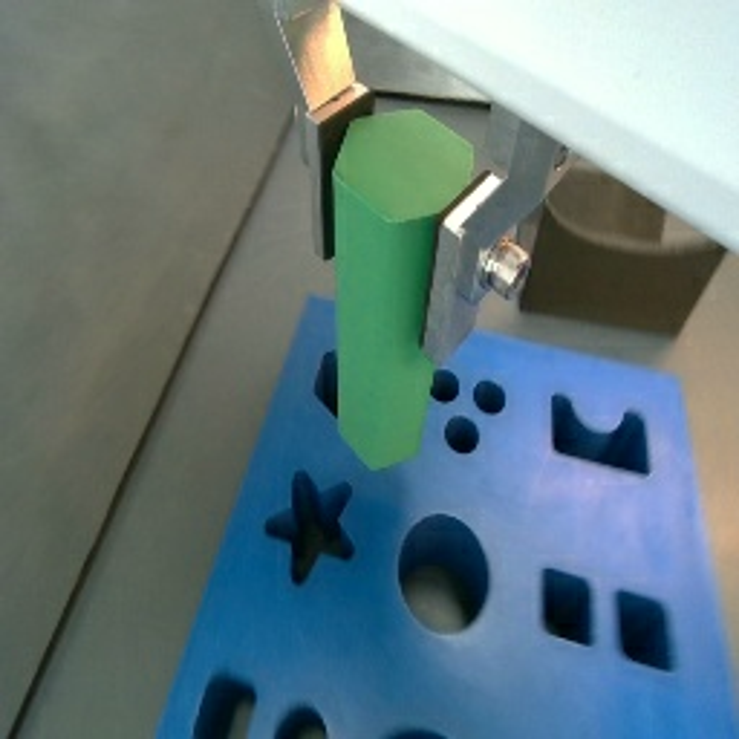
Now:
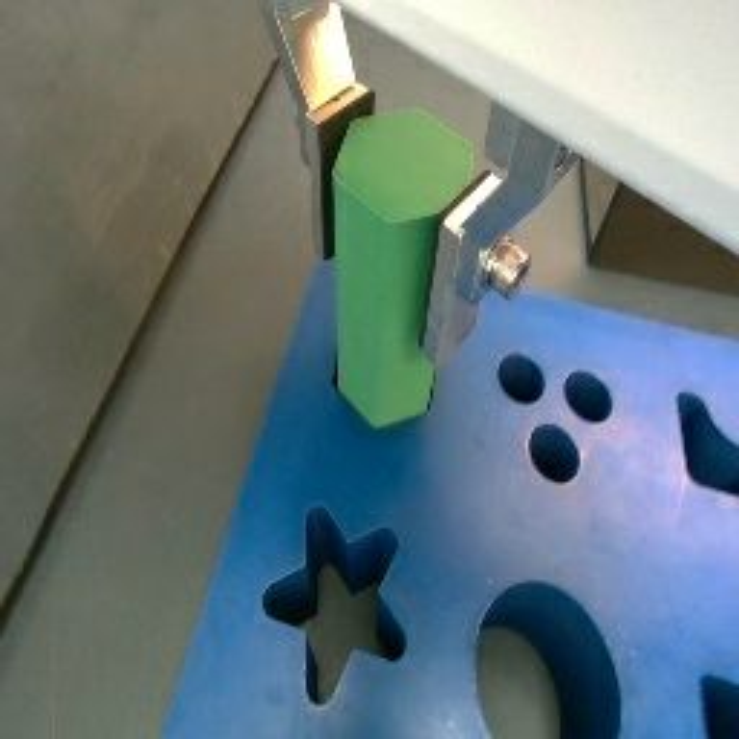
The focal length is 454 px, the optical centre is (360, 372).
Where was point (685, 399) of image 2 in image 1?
[557, 398]
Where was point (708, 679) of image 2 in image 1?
[549, 572]
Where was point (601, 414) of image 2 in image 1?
[497, 408]
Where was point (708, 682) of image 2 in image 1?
[550, 573]
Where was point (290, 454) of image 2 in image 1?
[282, 437]
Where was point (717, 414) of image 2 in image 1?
[578, 407]
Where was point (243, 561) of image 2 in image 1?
[251, 503]
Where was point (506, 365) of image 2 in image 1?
[435, 378]
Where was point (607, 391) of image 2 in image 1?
[503, 393]
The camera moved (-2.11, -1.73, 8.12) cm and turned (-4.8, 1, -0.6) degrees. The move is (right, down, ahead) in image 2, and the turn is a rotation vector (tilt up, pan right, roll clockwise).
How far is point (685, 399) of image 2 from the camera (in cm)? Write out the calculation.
Same point in image 1: (557, 398)
Lens distortion: small
Corrected for the turn = (557, 398) rotated by (4.8, -1, 0.6) degrees = (547, 362)
Disparity in x = 547 - 685 = -138 px
Pixels from centre = 547 - 360 = 187 px
Depth = (focal length * move right - pixels from centre * move ahead) / disparity = (454 * (-2.11) - 187 * 8.12) / (-138) = (-957.94 - 1518.44) / (-138) = -2476.38 / (-138) = 17.9 cm
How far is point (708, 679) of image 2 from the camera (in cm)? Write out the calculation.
Same point in image 1: (549, 572)
Lens distortion: small, but non-square pixels can throw off triangulation
Depth ≈ 13.6 cm
